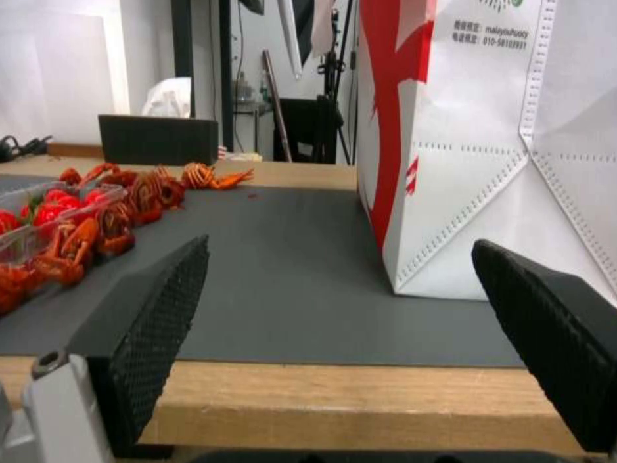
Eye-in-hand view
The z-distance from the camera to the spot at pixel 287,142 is 265.1 centimeters.
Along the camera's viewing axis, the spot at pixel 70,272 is 25.5 centimeters out.
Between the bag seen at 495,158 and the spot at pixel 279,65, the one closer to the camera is the bag seen at 495,158.
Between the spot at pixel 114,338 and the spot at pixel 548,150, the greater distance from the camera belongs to the spot at pixel 548,150.
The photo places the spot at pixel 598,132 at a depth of 23.2 centimeters.
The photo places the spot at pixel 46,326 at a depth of 22.4 centimeters.
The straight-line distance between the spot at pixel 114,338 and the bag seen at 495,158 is 26.1 centimeters.
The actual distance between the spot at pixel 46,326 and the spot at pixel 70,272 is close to 4.1 centimeters.
